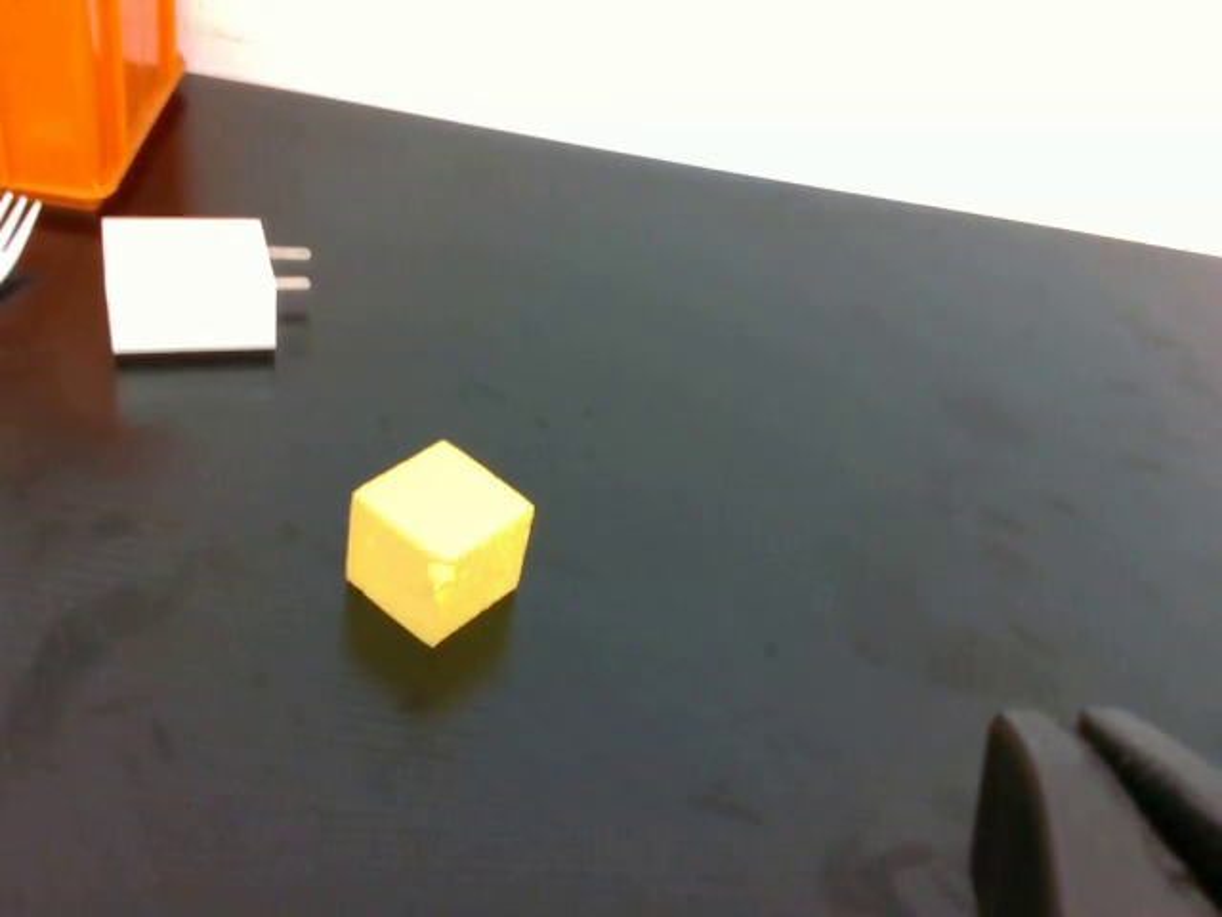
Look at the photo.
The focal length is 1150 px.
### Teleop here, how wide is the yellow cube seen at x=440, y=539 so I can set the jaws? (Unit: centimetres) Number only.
5.6

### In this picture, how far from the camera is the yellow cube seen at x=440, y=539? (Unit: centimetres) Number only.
31.3

